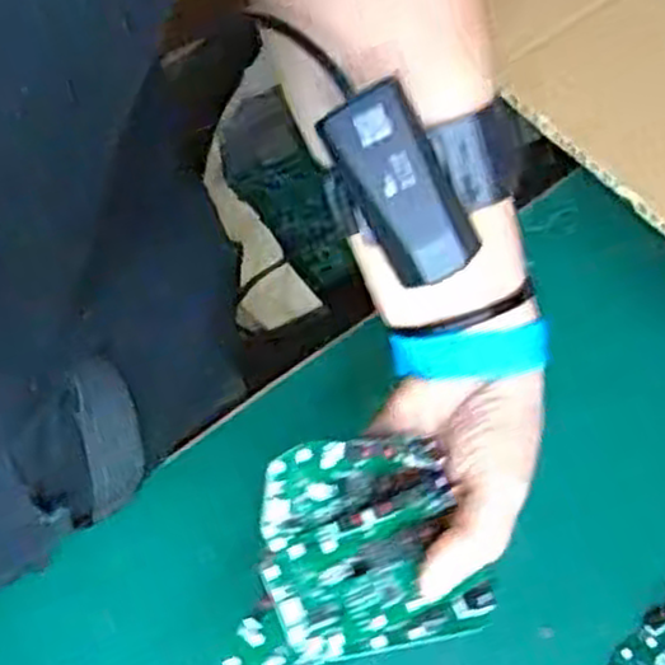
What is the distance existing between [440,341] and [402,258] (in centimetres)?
7.1

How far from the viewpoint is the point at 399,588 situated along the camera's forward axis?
352 millimetres

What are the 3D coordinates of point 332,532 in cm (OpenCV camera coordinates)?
(0.0, 7.9, 35.3)

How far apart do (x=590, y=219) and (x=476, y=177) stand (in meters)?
0.25

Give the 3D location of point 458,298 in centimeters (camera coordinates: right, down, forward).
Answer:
(5.2, -1.3, 39.9)

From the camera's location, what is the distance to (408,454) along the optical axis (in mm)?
387

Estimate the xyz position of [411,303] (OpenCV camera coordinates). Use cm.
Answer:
(3.3, -1.1, 40.3)

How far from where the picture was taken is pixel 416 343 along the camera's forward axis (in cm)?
40.4

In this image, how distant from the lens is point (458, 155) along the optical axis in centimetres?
36.7

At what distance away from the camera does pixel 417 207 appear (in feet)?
1.08

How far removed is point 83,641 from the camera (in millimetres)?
444

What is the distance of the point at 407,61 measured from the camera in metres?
0.36

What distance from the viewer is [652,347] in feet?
1.84

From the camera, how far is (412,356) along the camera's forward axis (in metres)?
0.40
